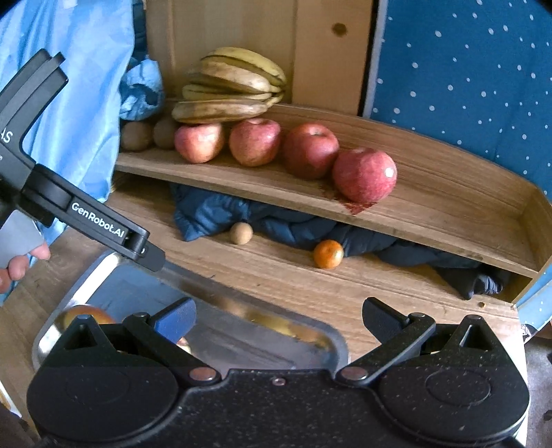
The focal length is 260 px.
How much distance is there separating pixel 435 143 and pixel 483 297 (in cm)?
22.2

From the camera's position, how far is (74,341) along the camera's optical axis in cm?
6.1

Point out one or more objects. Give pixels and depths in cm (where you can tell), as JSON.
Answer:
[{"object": "dark blue padded jacket", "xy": [293, 224], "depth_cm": 31.6}, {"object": "metal tray", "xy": [248, 310], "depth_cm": 25.8}, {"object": "light blue garment", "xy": [69, 121]}, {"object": "tan round fruit", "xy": [242, 233], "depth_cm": 31.5}, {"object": "dotted blue panel", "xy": [466, 86], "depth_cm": 20.7}, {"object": "wooden shelf", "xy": [431, 207], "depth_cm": 28.4}]

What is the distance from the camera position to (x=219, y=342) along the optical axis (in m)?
0.239

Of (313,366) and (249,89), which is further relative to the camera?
(249,89)

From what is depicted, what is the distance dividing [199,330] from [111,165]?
28.8 centimetres

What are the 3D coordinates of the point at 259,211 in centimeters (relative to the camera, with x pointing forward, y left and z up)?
(31.0, 2.3, 2.9)

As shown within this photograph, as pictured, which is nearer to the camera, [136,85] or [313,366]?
[313,366]

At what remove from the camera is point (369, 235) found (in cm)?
29.4

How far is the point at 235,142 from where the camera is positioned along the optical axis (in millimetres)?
298

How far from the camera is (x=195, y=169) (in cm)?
32.3

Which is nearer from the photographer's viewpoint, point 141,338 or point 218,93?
point 141,338

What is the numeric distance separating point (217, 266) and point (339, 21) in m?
0.332

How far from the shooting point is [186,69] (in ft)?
1.071

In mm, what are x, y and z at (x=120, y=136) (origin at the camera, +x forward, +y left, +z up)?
(338, 255, 159)

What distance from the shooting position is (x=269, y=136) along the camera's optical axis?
0.942 feet

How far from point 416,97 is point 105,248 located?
1.508ft

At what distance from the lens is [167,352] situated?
2.49 inches
